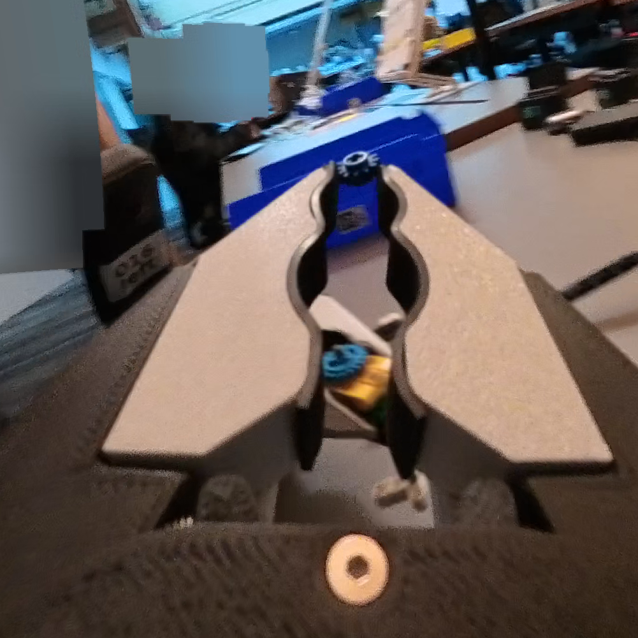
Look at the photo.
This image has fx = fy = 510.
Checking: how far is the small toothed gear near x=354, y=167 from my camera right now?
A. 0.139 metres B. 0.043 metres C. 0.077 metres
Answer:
A.
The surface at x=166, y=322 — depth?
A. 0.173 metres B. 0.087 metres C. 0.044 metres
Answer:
B.
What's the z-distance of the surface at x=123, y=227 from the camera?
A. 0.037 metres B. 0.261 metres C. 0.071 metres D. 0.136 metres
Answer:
B.
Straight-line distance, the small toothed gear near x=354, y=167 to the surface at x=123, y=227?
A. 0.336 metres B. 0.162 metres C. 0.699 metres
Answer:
B.
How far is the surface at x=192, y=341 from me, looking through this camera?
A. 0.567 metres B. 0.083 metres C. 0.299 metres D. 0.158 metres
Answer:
B.
